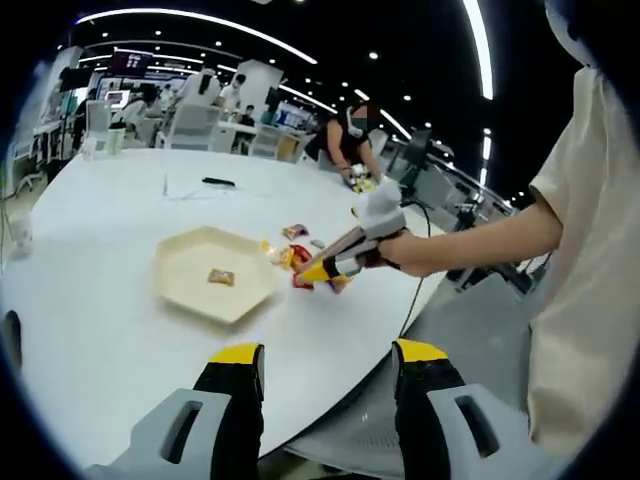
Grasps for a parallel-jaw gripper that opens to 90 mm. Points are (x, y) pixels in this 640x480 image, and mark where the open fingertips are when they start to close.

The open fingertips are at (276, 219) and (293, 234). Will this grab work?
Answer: No

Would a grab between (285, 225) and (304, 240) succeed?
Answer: Yes

